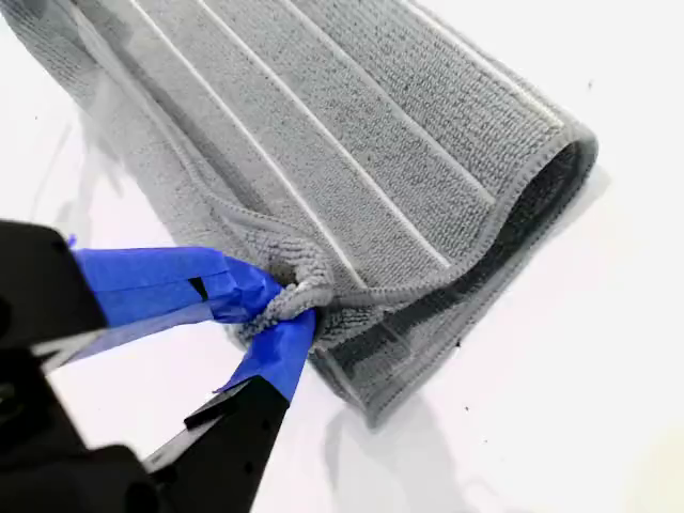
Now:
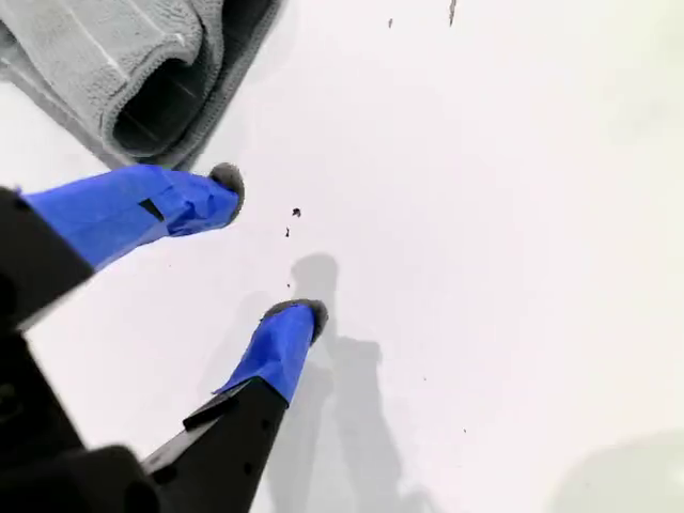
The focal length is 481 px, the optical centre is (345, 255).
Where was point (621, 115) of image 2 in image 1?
out of view
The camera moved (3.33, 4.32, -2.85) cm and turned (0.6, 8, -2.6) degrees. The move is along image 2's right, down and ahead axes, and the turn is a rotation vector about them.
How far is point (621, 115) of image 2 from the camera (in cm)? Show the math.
Match in image 1: out of view, so can't triangulate
Depth ≈ 14.5 cm
